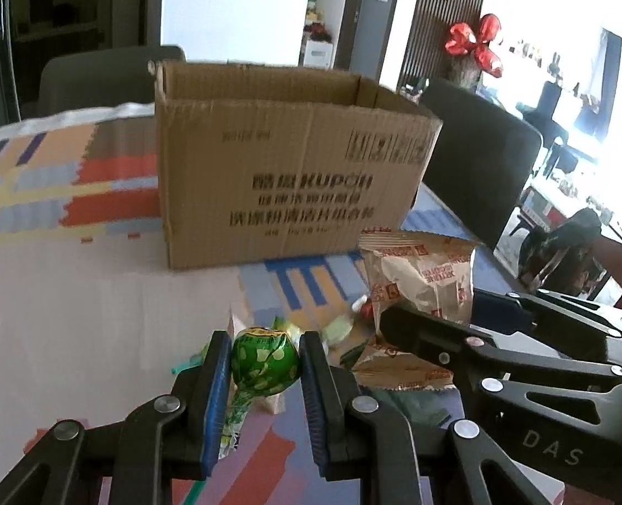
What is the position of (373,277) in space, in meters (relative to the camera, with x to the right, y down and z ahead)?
(0.029, 0.011, 0.153)

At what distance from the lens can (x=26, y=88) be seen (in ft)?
6.854

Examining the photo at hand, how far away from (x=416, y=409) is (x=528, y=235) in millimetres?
563

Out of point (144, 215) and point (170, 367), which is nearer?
point (170, 367)

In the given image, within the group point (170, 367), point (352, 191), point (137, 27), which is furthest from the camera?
point (137, 27)

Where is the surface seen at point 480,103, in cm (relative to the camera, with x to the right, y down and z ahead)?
(43.8, -36.8, 71.7)

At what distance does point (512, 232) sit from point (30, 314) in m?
2.385

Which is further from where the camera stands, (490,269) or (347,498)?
(490,269)

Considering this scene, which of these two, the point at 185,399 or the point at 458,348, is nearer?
the point at 185,399

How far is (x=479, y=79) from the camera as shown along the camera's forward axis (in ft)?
7.662

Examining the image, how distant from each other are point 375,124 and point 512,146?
0.610 meters

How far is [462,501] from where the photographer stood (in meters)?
0.050

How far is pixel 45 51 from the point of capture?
1964mm

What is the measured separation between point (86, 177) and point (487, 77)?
3.368 metres

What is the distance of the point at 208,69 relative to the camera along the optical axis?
11.55 inches

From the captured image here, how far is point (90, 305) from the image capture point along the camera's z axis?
231 mm

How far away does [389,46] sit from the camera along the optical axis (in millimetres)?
2346

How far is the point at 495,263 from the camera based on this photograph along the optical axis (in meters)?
0.391

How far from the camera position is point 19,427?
0.140 meters

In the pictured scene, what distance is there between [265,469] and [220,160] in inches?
8.11

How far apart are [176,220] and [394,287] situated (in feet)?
0.558

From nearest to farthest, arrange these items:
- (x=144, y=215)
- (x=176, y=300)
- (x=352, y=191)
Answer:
(x=176, y=300)
(x=352, y=191)
(x=144, y=215)

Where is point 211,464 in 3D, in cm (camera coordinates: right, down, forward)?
(-2.2, 5.1, 6.7)
